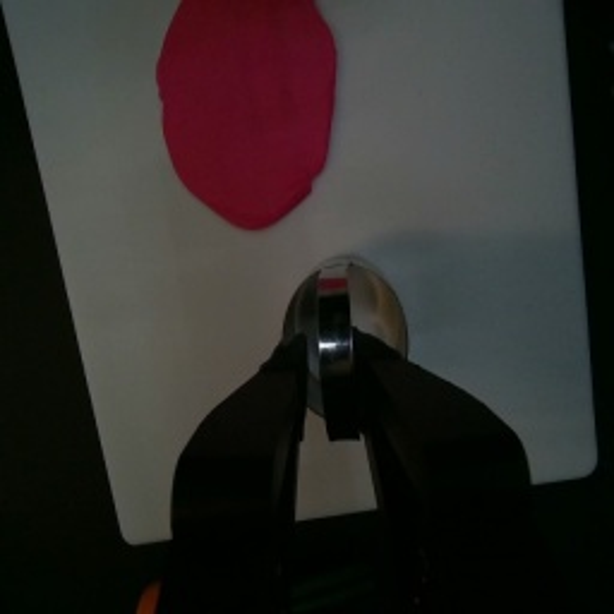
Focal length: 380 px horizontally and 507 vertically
pink dough in frame - yes
white cutting board position in the image - (492, 145)
